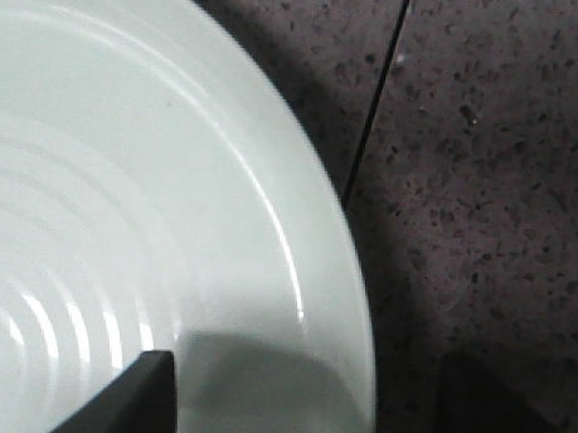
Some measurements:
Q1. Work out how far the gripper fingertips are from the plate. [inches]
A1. 2.4

